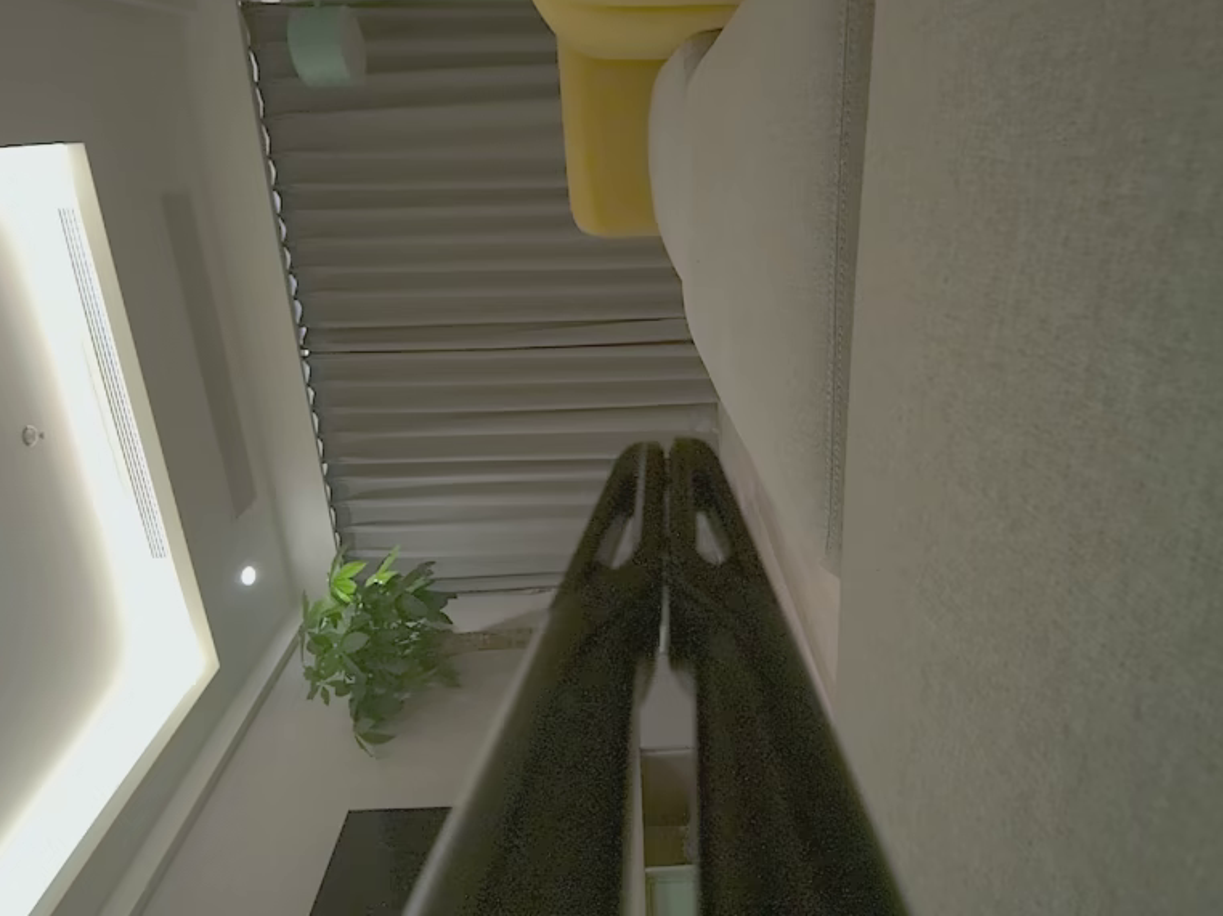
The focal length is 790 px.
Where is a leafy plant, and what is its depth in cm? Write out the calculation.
Position in the image: (377, 636)
Edges: (306, 696), (434, 589)
Apparent size = √((434 - 306)² + (696 - 589)²) = 167 px
True size ≈ 72.1 cm
Distance = focal length × true size / apparent size = 790 × 72.1 / 167 = 341.1 cm
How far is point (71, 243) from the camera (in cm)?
264.7
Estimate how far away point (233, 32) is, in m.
3.327
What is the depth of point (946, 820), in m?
0.274
